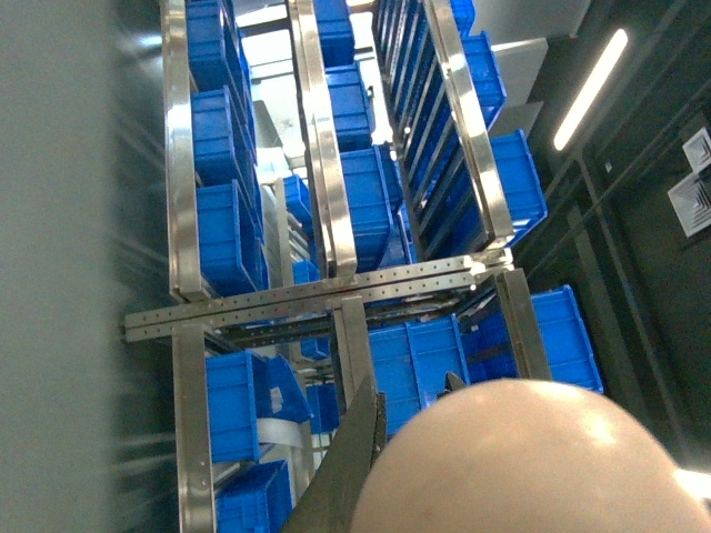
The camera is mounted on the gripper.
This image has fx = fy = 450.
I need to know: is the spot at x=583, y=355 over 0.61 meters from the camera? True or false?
True.
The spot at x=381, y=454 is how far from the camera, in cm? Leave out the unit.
7.6
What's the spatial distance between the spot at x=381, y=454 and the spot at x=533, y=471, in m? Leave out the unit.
0.026
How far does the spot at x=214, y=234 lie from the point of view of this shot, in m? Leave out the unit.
1.635
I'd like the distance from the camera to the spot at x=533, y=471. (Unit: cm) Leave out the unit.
6.1
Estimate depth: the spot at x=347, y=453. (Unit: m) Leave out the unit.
0.081
